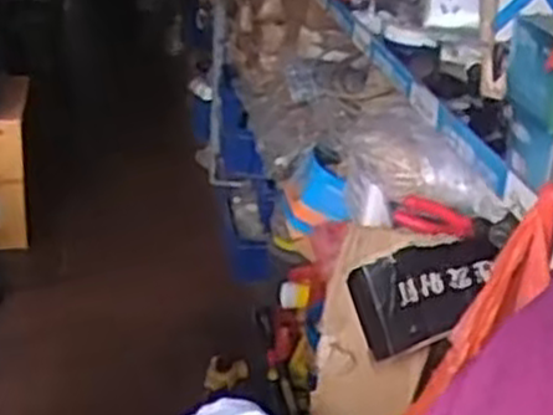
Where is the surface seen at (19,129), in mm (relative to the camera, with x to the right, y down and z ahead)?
(-648, -196, 2339)

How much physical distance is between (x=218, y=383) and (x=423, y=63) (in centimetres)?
107.3

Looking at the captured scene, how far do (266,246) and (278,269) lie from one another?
92 millimetres

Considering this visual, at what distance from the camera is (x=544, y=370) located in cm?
29.0

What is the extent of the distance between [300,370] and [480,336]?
1.025m

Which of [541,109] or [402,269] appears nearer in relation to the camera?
[541,109]

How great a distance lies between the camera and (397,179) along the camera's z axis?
1045mm

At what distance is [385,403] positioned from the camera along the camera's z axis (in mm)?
1004

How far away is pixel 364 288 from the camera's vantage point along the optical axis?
0.951 metres

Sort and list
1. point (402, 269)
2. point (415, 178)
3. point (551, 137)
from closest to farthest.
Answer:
1. point (551, 137)
2. point (402, 269)
3. point (415, 178)

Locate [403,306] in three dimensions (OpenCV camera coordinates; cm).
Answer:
(12.4, 9.6, 92.3)

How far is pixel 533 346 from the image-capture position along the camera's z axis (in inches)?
11.92

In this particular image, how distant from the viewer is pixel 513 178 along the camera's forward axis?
0.702 meters

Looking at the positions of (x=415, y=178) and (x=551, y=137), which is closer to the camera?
(x=551, y=137)

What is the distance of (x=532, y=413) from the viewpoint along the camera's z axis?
0.291 metres

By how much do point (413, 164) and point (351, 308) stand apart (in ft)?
0.587

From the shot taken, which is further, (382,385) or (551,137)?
(382,385)

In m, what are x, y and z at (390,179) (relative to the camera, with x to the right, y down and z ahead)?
(0.128, -0.032, 1.047)

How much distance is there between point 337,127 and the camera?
1457 mm

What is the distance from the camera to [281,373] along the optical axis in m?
1.639

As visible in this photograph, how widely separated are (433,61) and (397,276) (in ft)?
0.859

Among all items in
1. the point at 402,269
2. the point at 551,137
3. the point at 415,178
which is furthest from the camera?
the point at 415,178

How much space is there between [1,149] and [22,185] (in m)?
0.110
